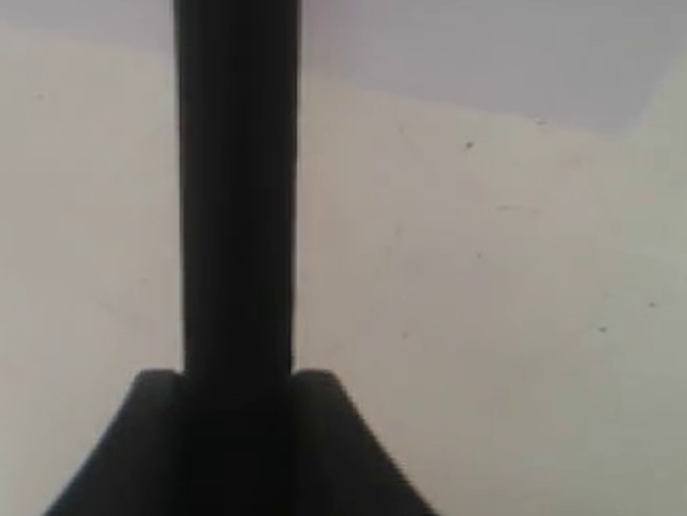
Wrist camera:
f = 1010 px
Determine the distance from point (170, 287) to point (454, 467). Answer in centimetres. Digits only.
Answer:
8.3
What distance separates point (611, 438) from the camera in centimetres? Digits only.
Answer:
23.2
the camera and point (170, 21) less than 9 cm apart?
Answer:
nope
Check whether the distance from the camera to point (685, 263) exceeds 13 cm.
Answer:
yep
